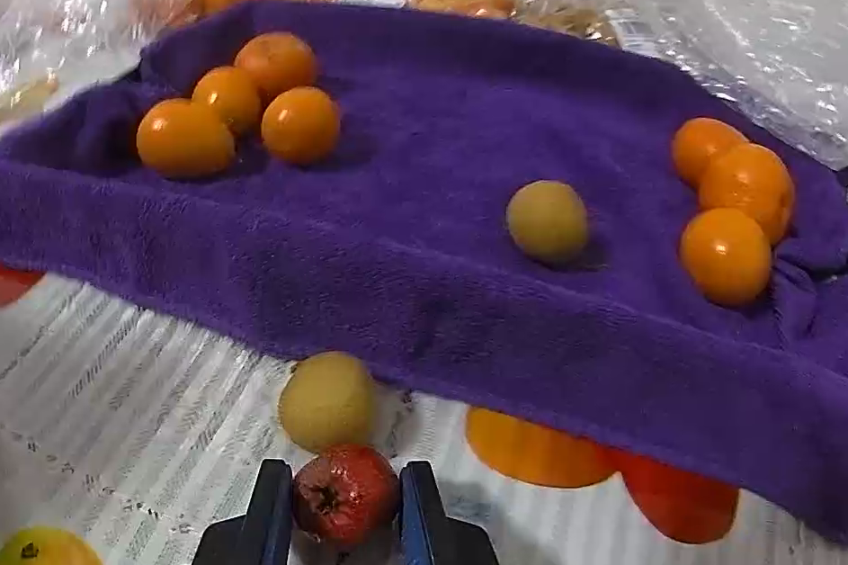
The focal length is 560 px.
Question: nearer the camera? the small red fruit at [344, 498] or the yellow-green fruit at [547, 221]
Answer: the small red fruit

Question: Check whether the small red fruit at [344, 498] measures more than 13 mm from side to side. (yes/no)
Answer: yes

Question: Judging from the image, how far is the purple towel at [425, 228] from the small red fruit at [344, 498], in mm?
Answer: ~109 mm

